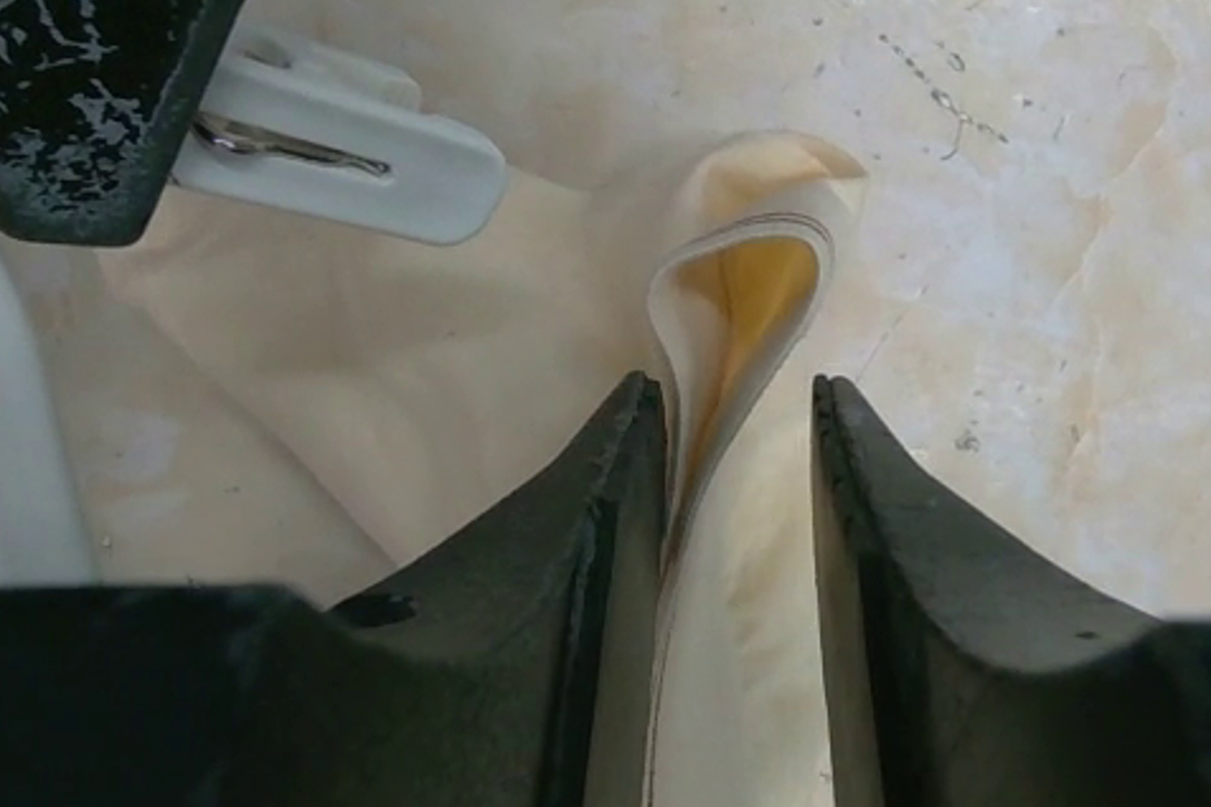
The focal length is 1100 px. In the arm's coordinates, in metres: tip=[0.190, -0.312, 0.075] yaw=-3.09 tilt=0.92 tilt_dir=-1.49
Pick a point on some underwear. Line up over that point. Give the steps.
Underwear: at (747, 290)
Where the gripper would land: (741, 396)
Offset right in the picture ~ 0.001 m
Offset up in the picture ~ 0.017 m
Picture right, in the arm's axes = (cos(yaw), sin(yaw)) = (cos(-3.09), sin(-3.09)) = (-0.999, -0.052)
Picture up, in the arm's axes = (-sin(yaw), cos(yaw)) = (0.052, -0.999)
Move = offset right * picture right + offset up * picture up = 0.001 * (-0.999, -0.052) + 0.017 * (0.052, -0.999) = (0.000, -0.017) m
Target = tip + move = (0.190, -0.312) + (0.000, -0.017) = (0.190, -0.329) m
Distance to move = sqrt(0.000**2 + (-0.017)**2) = 0.017 m
Already lined up (within 0.02 m)? 0.017 < 0.02, so yes
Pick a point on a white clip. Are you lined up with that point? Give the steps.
White clip: at (341, 150)
Where the gripper would land: (741, 396)
Offset right in the picture ~ -0.042 m
Offset up in the picture ~ 0.030 m
Picture right, in the arm's axes = (cos(yaw), sin(yaw)) = (cos(-3.09), sin(-3.09)) = (-0.999, -0.052)
Picture up, in the arm's axes = (-sin(yaw), cos(yaw)) = (0.052, -0.999)
Move = offset right * picture right + offset up * picture up = -0.042 * (-0.999, -0.052) + 0.030 * (0.052, -0.999) = (0.044, -0.028) m
Target = tip + move = (0.190, -0.312) + (0.044, -0.028) = (0.234, -0.340) m
Distance to move = sqrt(0.044**2 + (-0.028)**2) = 0.052 m
Lined up (within 0.02 m)? 0.052 >= 0.02, so no
